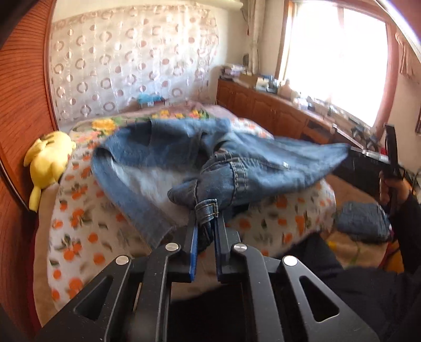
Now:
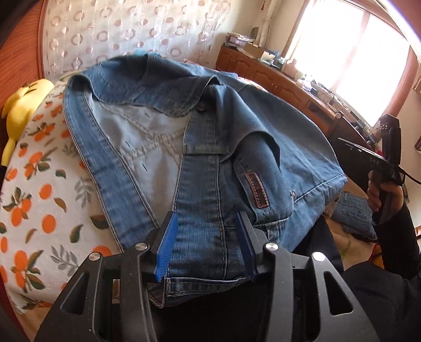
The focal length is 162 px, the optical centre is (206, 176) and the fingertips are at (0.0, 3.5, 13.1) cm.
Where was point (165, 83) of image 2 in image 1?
[168, 146]
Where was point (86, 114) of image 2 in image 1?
[112, 176]
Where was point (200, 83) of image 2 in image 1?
[194, 142]
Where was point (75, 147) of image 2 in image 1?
[110, 204]
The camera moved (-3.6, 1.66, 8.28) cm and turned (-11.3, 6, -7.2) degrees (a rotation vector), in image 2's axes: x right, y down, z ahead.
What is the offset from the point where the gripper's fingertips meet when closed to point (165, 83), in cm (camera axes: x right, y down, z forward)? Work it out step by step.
In image 1: (168, 146)
Lens distortion: too large to triangulate
Depth by eye ~ 26.2 cm
Right of the camera ~ -7.8 cm
Down from the camera ~ -17.5 cm
Offset = (right, down, depth) - fingertips = (-7.8, -17.5, 26.2) - (0.0, 3.5, 13.1) = (-7.8, -21.0, 13.1) cm
Would the fingertips close on that exact spot? no
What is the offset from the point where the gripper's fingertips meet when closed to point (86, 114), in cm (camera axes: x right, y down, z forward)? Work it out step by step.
In image 1: (112, 176)
Lens distortion: too large to triangulate
Depth by eye ~ 17.2 cm
Right of the camera ~ -17.1 cm
Down from the camera ~ -8.8 cm
Offset = (right, down, depth) - fingertips = (-17.1, -8.8, 17.2) - (0.0, 3.5, 13.1) = (-17.1, -12.3, 4.1) cm
Would the fingertips close on that exact spot? no
